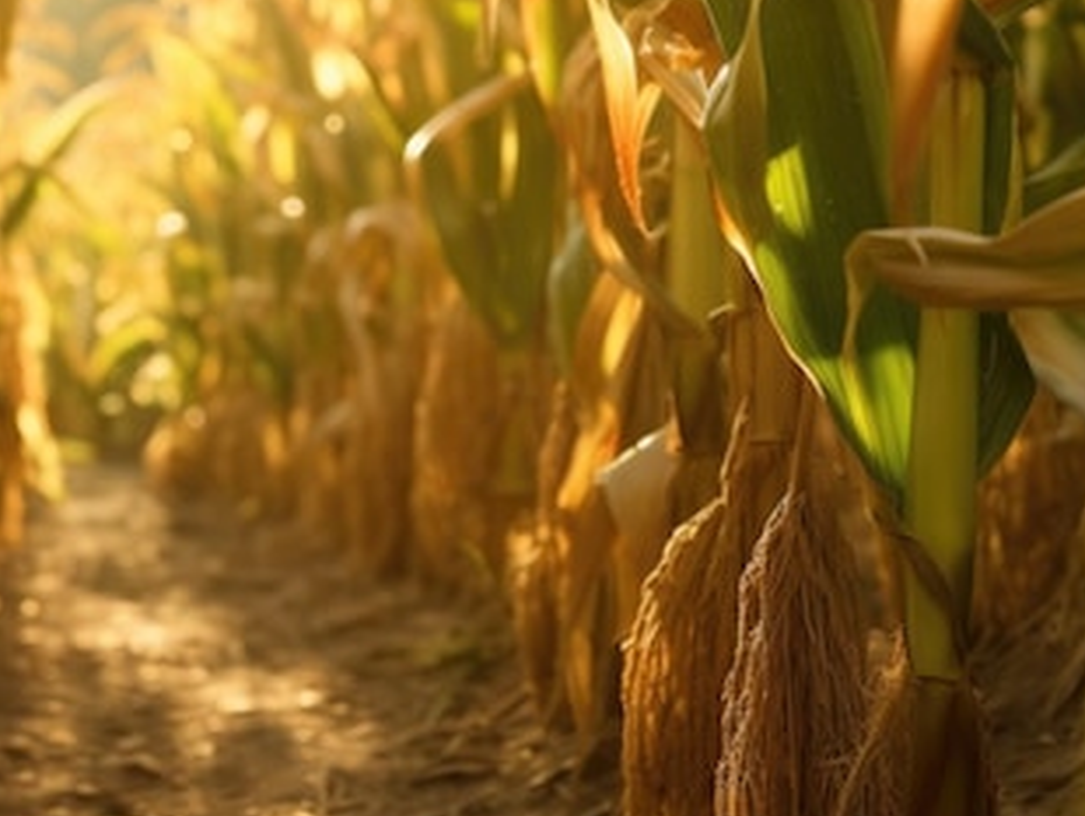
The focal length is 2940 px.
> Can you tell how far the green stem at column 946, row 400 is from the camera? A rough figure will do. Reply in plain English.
I'd estimate 5ft.
